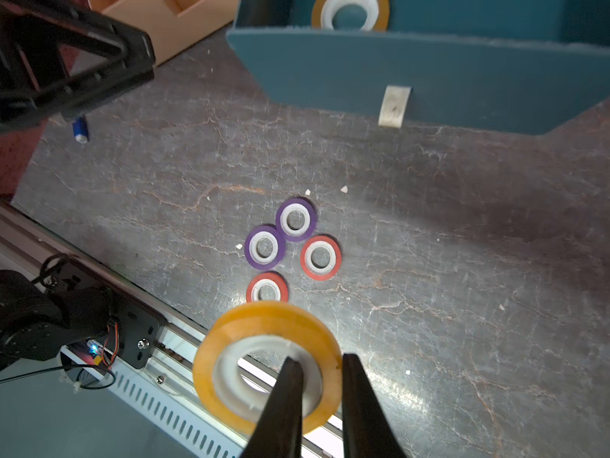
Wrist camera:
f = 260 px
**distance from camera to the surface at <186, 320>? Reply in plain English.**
In this image, the depth of the surface at <186, 320> is roughly 36.8cm.

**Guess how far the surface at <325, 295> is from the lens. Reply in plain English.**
The distance from the camera to the surface at <325, 295> comes out to 32.5cm.

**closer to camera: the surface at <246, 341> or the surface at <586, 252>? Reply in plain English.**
Between the surface at <246, 341> and the surface at <586, 252>, the one more in the foreground is the surface at <246, 341>.

